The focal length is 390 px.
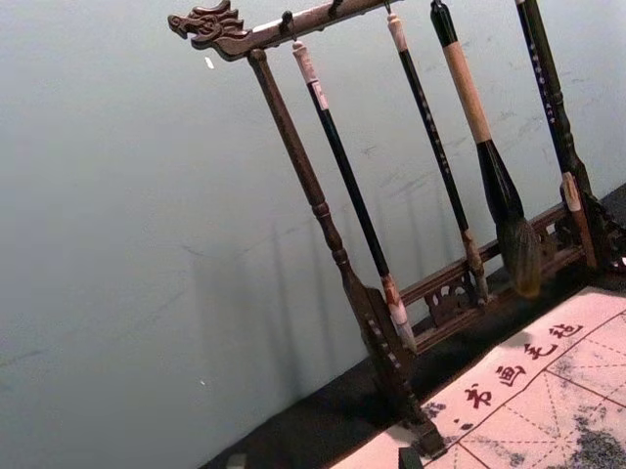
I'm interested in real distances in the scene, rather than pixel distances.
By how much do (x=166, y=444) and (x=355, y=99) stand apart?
1.275ft

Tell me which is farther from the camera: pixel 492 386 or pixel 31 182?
pixel 31 182

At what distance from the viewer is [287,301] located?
1.294 ft

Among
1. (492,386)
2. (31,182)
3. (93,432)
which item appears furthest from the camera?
(93,432)

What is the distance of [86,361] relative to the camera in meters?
0.340

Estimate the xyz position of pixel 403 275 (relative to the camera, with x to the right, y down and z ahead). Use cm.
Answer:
(9.9, 5.2, 43.2)

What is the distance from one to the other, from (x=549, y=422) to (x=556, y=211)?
0.563 ft

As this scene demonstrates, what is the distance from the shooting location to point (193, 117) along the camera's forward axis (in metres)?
0.348

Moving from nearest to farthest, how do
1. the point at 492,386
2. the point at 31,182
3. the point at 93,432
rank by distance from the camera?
the point at 492,386, the point at 31,182, the point at 93,432

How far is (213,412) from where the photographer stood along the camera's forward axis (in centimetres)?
37.7

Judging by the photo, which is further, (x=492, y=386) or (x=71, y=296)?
(x=71, y=296)

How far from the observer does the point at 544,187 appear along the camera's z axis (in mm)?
489

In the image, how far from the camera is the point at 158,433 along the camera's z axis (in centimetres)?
36.3

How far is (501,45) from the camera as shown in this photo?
44.9cm

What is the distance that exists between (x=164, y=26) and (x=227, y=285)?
239 millimetres

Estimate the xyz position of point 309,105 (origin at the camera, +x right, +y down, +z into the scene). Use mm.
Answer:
(-5, -124, 385)

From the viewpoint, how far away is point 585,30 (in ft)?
1.612

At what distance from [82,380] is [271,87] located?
305 mm

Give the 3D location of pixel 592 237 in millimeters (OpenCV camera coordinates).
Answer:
(229, 8, 314)

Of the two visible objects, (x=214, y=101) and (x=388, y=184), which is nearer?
(x=214, y=101)

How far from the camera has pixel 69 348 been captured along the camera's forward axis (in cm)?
33.5

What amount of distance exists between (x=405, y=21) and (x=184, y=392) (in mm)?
441

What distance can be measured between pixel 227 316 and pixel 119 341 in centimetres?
9.8
